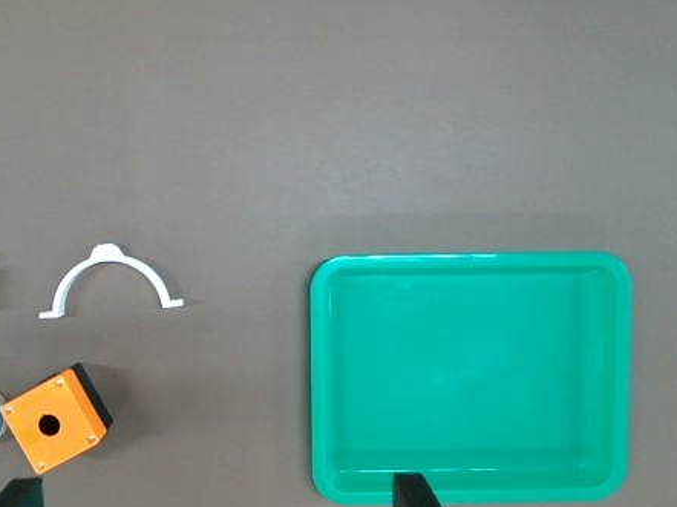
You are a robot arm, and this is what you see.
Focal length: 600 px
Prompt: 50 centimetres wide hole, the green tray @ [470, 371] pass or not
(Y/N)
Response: Y.

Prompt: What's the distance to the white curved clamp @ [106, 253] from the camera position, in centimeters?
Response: About 62.2 centimetres.

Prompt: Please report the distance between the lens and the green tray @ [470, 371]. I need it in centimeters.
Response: About 64.1 centimetres.

